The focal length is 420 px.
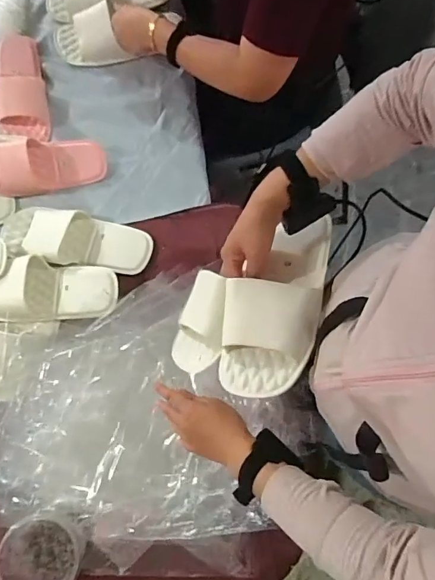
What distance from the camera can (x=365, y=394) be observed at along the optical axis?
1.058 feet

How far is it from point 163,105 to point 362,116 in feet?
1.676

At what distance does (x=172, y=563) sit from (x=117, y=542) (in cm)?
8.9

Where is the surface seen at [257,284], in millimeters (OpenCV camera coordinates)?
(49, -7, 521)

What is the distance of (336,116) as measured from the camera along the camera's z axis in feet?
1.512

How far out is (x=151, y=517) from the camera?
0.631 metres

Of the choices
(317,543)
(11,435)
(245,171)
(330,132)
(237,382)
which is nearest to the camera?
(317,543)

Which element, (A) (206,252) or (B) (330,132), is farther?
(A) (206,252)

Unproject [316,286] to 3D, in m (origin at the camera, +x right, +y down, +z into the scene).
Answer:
(0.125, -0.004, 0.533)

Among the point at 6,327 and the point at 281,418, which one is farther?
the point at 6,327

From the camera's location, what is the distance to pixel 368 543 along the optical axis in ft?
1.172

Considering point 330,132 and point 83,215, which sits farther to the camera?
point 83,215

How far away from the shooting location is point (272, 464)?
46.2 centimetres

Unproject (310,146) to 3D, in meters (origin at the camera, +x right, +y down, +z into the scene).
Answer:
(0.103, -0.159, 0.472)

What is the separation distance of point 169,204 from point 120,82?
0.865 ft

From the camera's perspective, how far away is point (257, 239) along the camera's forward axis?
496 millimetres

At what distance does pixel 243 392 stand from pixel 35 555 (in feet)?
1.321

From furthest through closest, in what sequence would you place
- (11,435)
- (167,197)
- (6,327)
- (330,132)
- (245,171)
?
(245,171) → (167,197) → (6,327) → (11,435) → (330,132)

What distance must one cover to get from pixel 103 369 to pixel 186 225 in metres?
0.295

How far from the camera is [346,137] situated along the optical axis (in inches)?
17.65

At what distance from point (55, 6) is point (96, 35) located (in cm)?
12.3

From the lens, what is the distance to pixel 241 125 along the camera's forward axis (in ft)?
3.130

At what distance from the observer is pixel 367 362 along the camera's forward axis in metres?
0.328
